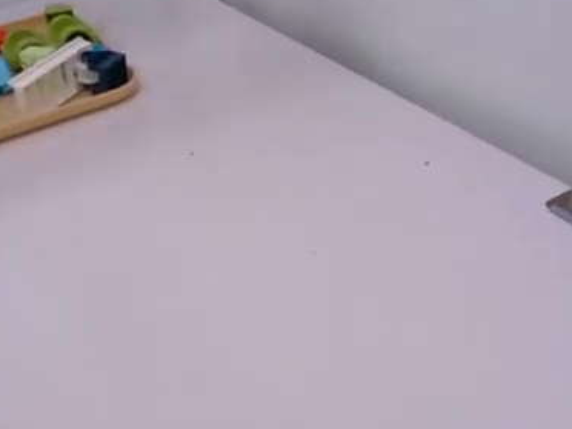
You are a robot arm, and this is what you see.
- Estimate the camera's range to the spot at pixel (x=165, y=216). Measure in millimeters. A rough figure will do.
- ~406 mm
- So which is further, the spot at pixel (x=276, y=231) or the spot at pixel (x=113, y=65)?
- the spot at pixel (x=113, y=65)
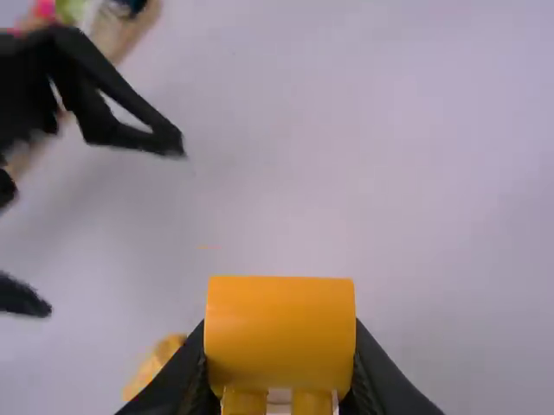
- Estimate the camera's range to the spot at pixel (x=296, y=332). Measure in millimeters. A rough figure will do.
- ~71 mm
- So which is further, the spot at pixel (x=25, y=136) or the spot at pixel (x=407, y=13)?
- the spot at pixel (x=407, y=13)
